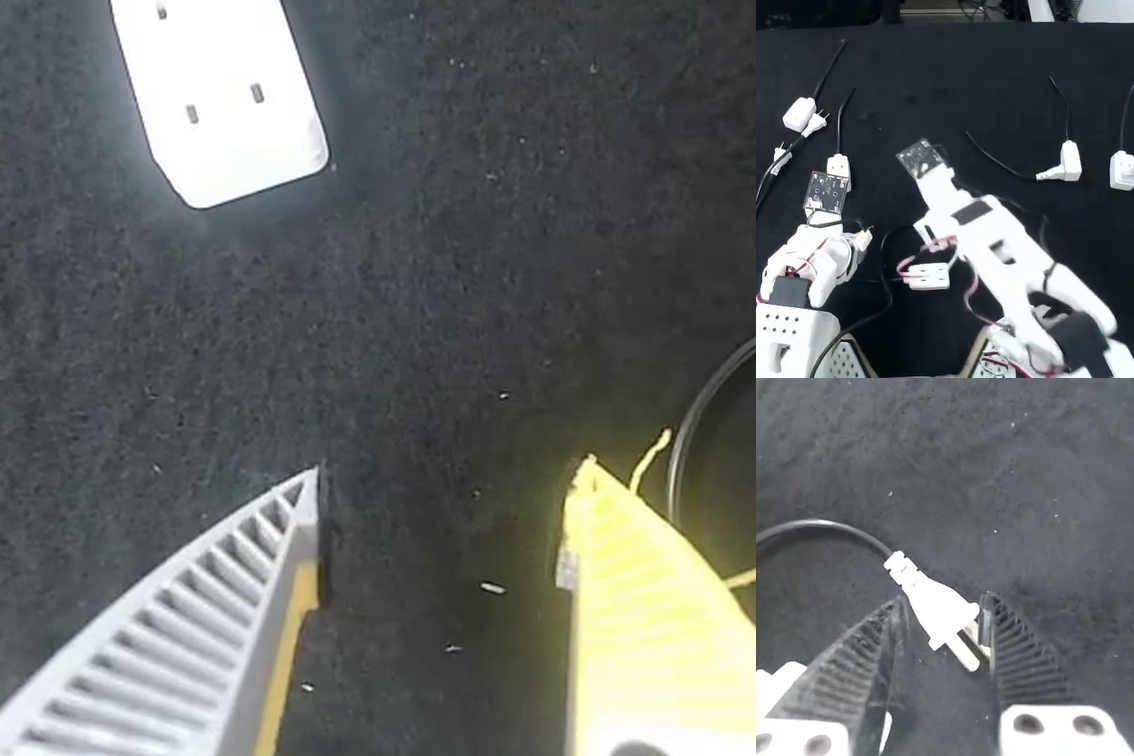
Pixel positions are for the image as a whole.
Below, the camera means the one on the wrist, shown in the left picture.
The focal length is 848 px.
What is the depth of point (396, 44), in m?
0.175
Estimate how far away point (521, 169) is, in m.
0.170
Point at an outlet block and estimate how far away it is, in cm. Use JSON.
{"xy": [214, 60], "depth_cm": 14.9}
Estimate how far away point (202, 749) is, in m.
0.078
